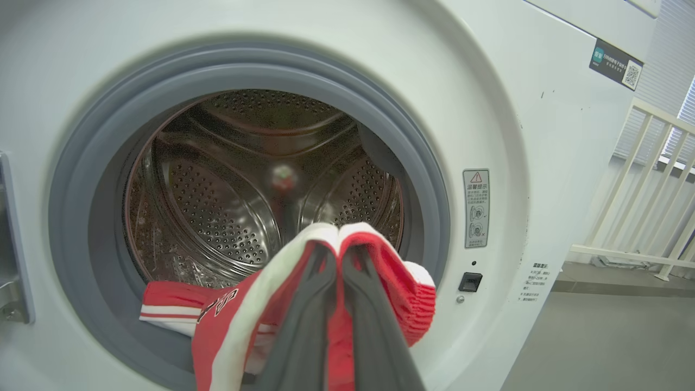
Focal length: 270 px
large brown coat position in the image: large brown coat not found
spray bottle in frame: no
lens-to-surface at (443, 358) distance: 27.9cm
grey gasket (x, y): (429, 178)
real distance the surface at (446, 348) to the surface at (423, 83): 26.6cm
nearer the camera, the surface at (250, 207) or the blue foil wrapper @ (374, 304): can't see any blue foil wrapper
